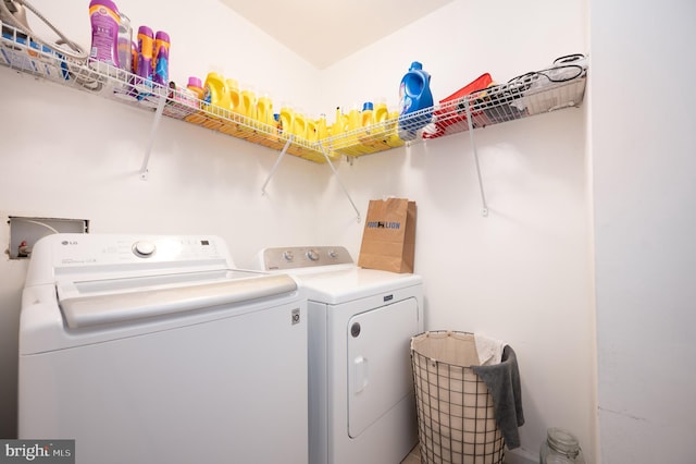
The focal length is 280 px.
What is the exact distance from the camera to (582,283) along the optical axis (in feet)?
4.39

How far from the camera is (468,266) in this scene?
1678 mm

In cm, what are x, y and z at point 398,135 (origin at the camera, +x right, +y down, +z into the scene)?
(31, -60, 173)

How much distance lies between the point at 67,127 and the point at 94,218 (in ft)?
1.34

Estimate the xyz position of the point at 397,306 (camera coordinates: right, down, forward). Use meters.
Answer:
(0.26, 0.39, 1.47)

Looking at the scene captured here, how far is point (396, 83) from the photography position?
80.5 inches

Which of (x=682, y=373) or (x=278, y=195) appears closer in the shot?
(x=682, y=373)

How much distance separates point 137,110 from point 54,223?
0.66 metres

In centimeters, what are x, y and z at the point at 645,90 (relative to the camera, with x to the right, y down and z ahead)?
(94, -44, 88)

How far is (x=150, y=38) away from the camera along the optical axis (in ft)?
4.07

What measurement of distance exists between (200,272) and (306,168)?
1.33m

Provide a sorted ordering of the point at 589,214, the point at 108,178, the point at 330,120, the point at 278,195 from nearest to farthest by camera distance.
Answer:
the point at 589,214 < the point at 108,178 < the point at 278,195 < the point at 330,120

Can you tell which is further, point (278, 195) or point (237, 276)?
point (278, 195)

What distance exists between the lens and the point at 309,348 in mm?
1214

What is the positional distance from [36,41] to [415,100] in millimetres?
1547

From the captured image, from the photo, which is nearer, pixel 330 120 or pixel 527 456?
pixel 527 456

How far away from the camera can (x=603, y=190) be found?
0.93m

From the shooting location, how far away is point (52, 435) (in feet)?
1.84

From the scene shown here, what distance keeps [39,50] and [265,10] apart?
1325mm

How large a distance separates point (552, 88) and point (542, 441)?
171 centimetres

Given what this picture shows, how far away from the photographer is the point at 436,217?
1810mm

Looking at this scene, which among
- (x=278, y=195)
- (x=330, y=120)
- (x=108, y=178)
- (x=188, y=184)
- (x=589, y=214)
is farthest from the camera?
(x=330, y=120)

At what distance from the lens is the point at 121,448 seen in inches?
25.1
